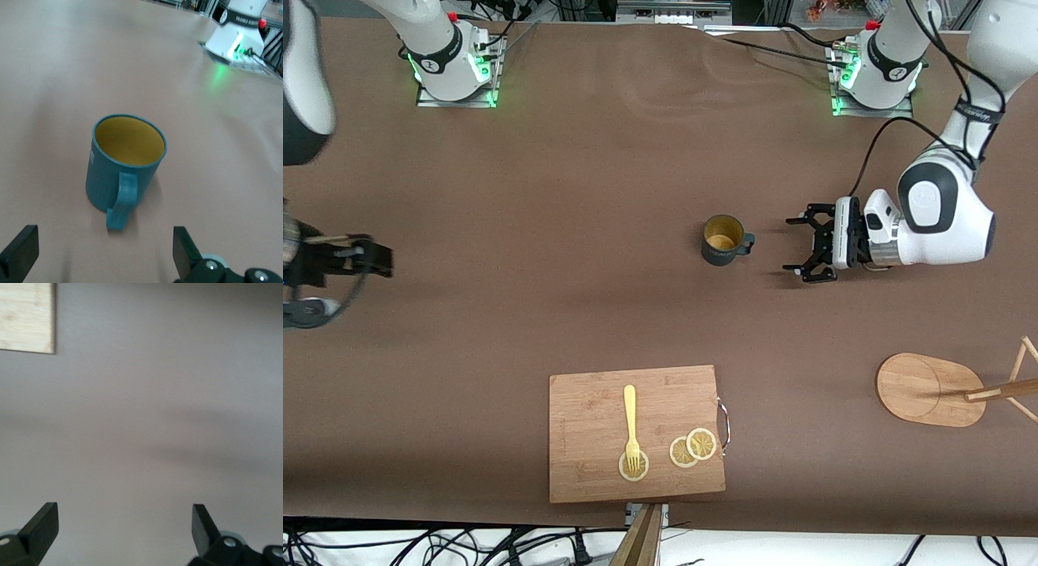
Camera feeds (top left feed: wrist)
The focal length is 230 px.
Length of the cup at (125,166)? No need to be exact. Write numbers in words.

eleven centimetres

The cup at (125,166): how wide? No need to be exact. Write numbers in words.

seven centimetres

